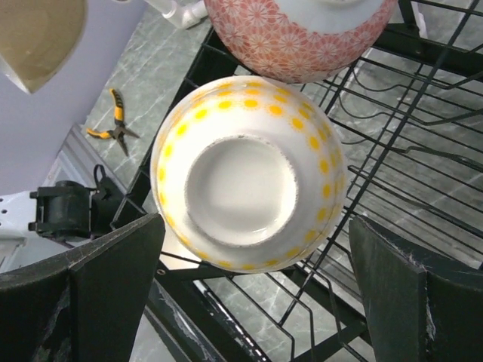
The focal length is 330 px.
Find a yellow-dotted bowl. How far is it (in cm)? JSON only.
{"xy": [247, 161], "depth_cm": 15.3}
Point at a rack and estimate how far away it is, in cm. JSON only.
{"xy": [454, 117], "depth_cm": 35.2}
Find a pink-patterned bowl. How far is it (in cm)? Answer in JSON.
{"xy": [296, 39], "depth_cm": 16.2}
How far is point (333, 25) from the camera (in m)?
0.159
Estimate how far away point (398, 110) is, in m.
0.359
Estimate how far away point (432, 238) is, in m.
0.351
